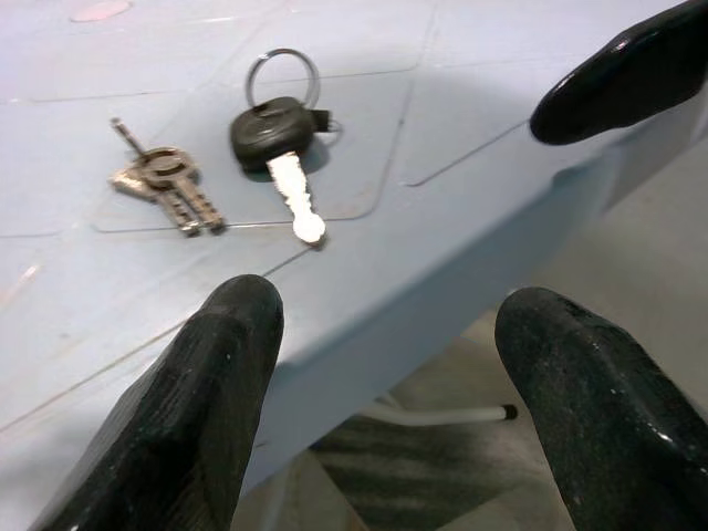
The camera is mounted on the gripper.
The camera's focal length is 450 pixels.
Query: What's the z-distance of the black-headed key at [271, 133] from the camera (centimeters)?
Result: Around 17.6 centimeters.
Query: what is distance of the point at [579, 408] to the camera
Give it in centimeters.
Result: The camera is 7.0 centimeters from the point at [579, 408].
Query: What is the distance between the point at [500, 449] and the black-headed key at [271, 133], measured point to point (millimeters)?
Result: I get 833 millimeters.
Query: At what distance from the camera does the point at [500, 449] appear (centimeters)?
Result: Roughly 84.4 centimeters from the viewpoint.
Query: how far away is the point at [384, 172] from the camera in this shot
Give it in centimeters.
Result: Close to 17.3 centimeters.
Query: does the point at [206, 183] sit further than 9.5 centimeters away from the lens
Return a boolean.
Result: true
